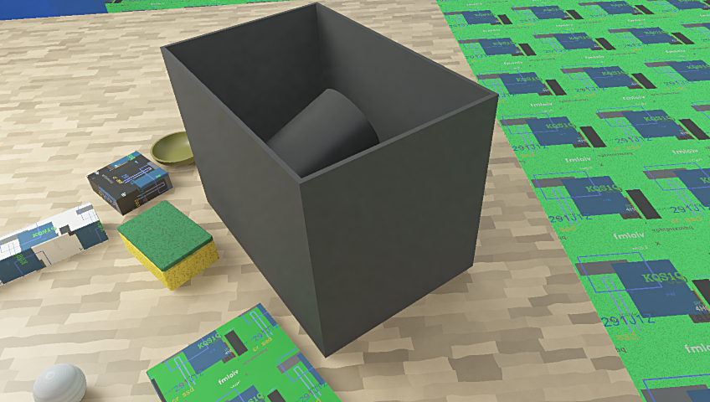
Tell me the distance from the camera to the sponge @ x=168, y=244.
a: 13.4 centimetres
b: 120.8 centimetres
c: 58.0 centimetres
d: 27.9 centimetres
c

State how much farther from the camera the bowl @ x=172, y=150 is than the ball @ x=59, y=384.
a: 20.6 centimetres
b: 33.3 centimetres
b

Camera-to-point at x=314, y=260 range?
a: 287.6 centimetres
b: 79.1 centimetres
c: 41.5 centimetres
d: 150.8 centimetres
c

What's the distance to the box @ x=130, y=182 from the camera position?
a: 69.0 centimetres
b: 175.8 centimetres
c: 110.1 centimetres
a

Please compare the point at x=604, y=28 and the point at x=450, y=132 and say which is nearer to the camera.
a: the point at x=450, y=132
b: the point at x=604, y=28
a

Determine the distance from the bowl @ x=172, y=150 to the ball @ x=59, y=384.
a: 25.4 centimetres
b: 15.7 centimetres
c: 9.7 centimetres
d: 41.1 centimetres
d

